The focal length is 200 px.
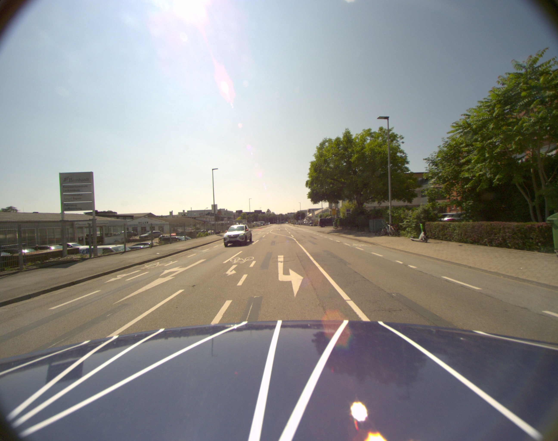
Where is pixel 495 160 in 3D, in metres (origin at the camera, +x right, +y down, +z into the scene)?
(9.32, -2.71, 8.50)

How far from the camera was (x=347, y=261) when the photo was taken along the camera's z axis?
8014 mm

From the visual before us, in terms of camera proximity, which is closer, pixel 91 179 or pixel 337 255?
pixel 337 255

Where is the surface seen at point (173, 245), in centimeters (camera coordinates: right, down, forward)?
(-840, 182, 1548)

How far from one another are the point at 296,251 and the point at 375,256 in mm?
3945

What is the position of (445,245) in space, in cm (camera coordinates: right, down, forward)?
(872, 117, 1029)

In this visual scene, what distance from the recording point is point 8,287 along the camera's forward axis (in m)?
5.75

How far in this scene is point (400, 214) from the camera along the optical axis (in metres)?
14.3

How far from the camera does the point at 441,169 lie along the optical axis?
431 inches

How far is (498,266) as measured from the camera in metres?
6.32

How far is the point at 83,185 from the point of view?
33.6ft

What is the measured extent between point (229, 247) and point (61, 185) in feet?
31.0

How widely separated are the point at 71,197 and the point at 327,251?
13779 mm

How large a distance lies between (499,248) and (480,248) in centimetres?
78

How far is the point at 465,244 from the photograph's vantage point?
9.27 m

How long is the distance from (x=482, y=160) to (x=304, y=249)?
8.84 metres

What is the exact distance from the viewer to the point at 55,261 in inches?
388

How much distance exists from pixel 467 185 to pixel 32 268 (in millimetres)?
19598

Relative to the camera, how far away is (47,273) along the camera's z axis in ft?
24.0

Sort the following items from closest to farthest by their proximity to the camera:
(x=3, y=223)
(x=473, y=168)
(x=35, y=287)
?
(x=35, y=287), (x=473, y=168), (x=3, y=223)

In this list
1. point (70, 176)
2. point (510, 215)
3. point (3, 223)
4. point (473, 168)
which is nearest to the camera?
point (473, 168)

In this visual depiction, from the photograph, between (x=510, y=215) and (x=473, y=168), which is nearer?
(x=473, y=168)
